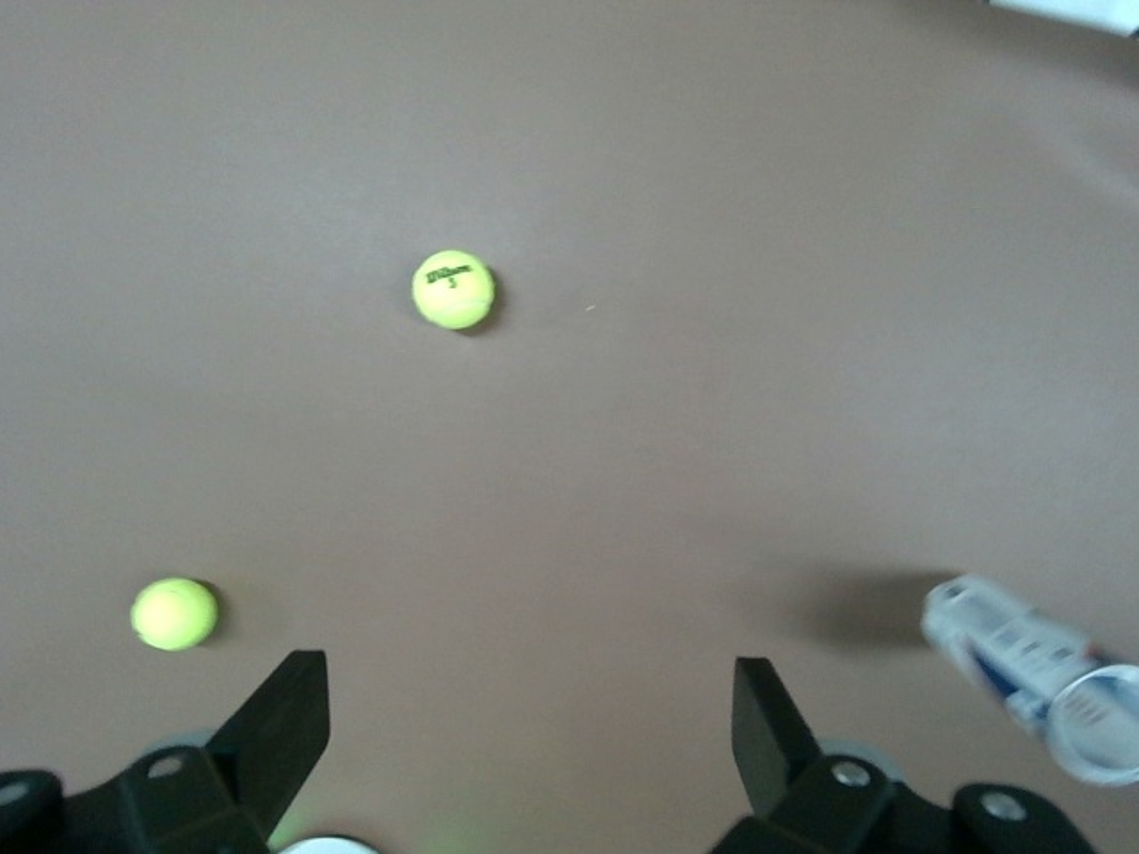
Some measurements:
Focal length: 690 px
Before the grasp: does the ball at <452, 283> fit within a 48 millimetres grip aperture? No
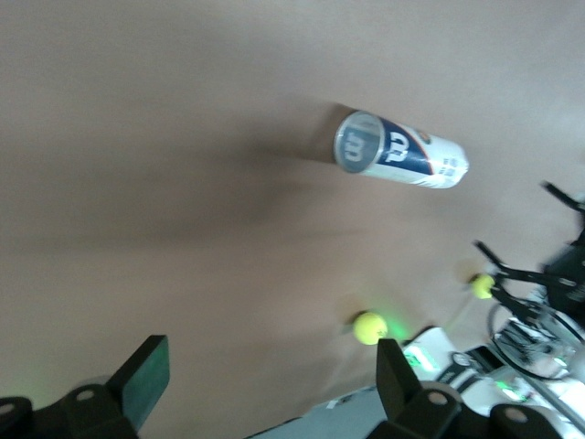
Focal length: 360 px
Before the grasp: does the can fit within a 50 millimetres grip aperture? No
